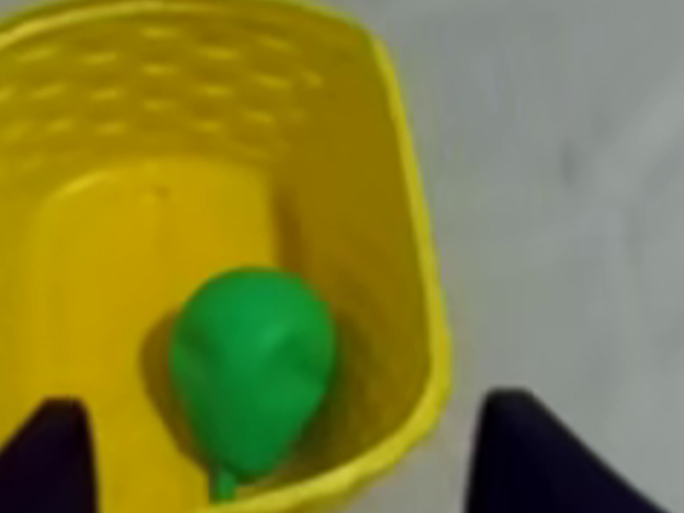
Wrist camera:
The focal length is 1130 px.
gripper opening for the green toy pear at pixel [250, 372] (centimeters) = 7.1
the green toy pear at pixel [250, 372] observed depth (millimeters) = 446
